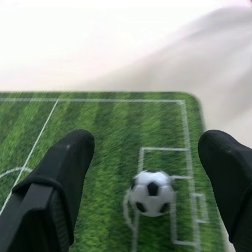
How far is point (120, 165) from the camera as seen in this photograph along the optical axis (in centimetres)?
15.1

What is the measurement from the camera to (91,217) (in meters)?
0.13

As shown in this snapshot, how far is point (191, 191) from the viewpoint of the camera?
12.9cm

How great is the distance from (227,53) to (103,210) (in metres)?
0.22

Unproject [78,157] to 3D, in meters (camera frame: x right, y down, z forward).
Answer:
(-0.019, 0.013, 0.089)

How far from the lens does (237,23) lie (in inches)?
11.84

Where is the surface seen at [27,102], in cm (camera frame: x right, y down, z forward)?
(-9.1, -2.2, 20.8)

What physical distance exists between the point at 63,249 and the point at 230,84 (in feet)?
0.63

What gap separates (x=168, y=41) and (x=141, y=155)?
0.18 m

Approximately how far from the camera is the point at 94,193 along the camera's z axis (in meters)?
0.14

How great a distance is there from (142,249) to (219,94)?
0.475ft

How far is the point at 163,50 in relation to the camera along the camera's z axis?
0.26 m

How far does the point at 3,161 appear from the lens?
0.17 m

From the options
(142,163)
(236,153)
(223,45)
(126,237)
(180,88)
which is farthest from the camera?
(223,45)

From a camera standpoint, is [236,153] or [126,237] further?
[126,237]

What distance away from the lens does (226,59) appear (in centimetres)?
23.7

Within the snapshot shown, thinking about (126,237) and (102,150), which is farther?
(102,150)

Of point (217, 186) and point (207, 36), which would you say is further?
point (207, 36)

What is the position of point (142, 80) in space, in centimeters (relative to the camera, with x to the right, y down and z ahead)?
(1.6, -4.5, 22.1)

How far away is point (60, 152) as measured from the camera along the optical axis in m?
0.08

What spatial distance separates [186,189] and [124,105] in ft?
0.30

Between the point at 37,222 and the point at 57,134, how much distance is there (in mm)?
124

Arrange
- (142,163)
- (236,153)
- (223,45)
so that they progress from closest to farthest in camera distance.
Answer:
(236,153)
(142,163)
(223,45)
